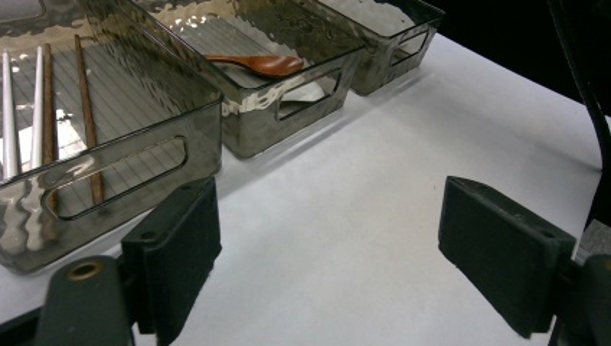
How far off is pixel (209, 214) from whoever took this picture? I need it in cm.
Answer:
9 cm
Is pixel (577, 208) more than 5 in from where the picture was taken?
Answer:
yes
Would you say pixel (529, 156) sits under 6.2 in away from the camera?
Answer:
no
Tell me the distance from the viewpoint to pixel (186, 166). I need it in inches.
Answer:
9 in
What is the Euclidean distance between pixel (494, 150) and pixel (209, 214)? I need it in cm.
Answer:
37 cm
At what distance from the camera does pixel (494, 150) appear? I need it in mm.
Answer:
362 mm
